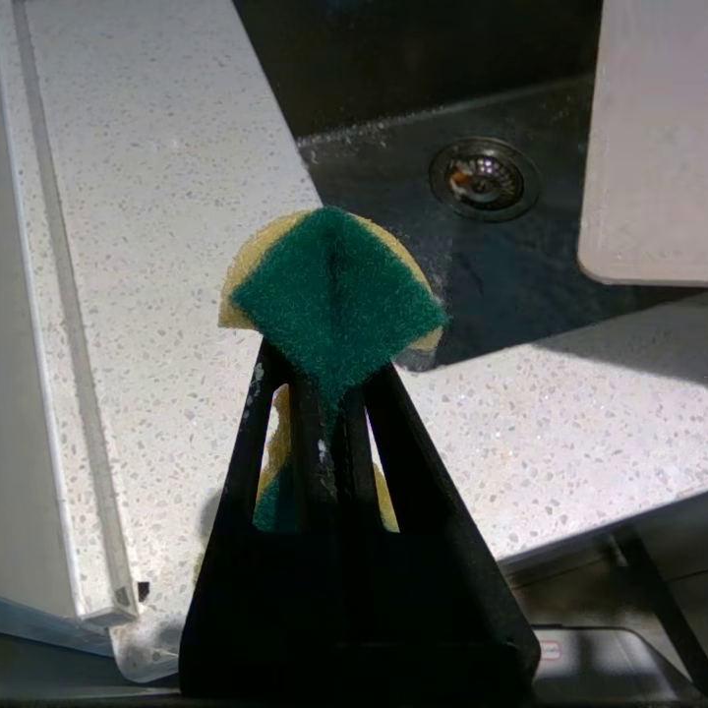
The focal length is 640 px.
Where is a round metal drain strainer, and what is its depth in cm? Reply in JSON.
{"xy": [484, 178], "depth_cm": 69.8}
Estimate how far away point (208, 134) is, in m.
0.42
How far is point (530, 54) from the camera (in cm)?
70.6
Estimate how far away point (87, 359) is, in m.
0.34
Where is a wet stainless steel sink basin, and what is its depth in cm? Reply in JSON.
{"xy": [432, 89], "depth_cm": 70.9}
